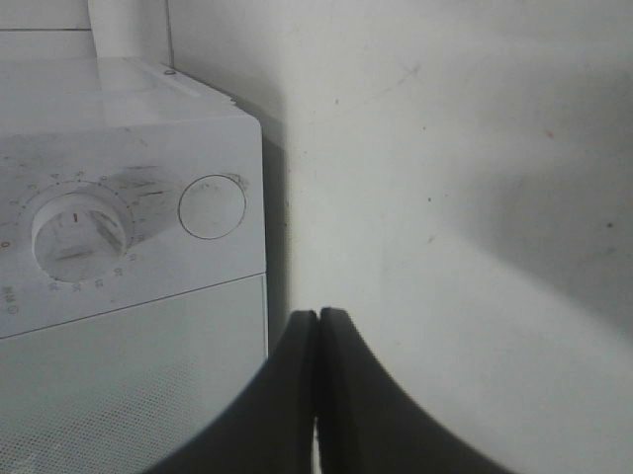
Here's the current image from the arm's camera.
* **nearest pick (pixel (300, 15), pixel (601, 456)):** pixel (601, 456)
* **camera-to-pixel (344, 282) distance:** 24.1cm
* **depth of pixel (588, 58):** 11.7cm
